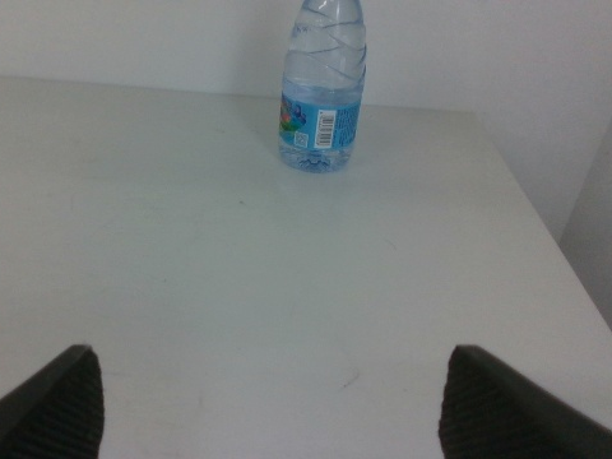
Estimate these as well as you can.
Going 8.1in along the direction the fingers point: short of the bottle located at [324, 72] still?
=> Yes
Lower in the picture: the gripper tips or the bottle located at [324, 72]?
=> The gripper tips
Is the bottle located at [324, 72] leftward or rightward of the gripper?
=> right
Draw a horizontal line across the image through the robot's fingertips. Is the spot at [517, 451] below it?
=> Yes
